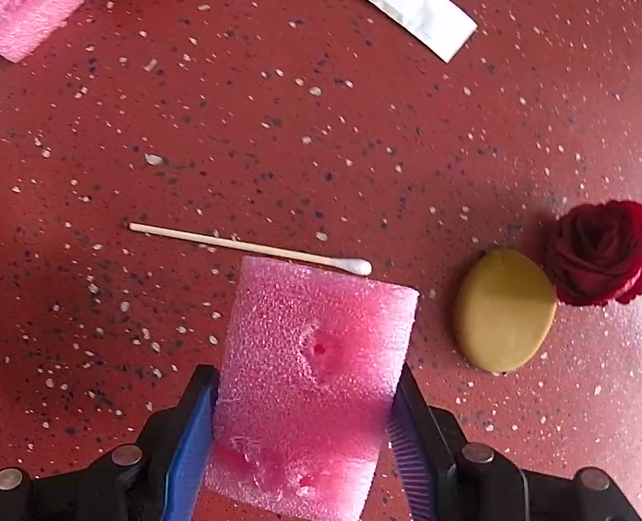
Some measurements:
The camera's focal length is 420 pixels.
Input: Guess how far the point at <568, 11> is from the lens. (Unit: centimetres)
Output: 17.6 cm
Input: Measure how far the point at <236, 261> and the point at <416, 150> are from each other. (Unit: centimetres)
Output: 8.4 cm
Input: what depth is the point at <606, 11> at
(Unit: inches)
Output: 7.1 in
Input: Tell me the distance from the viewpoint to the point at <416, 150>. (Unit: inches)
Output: 6.4 in
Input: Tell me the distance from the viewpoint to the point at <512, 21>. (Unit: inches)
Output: 6.7 in
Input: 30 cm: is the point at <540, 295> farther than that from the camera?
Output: No
